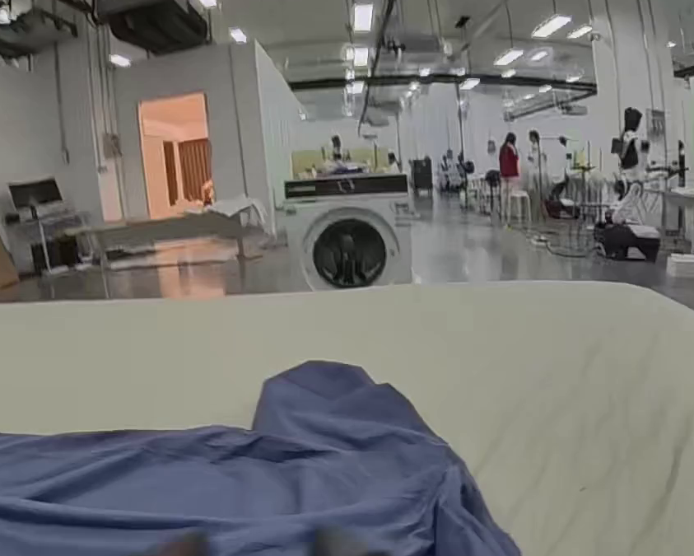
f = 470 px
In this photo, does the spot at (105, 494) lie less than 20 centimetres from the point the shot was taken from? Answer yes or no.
no
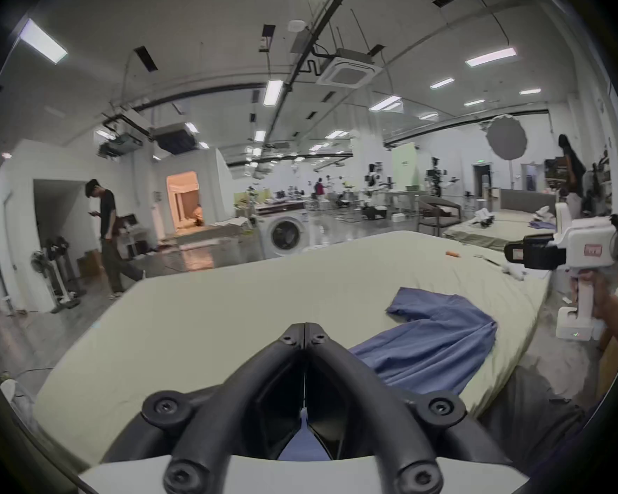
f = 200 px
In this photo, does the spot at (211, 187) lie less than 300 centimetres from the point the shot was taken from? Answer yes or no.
no
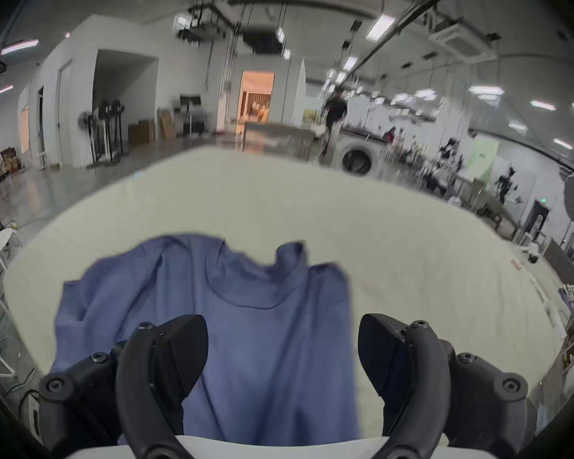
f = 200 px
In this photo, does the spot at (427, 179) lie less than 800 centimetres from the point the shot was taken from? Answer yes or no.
yes
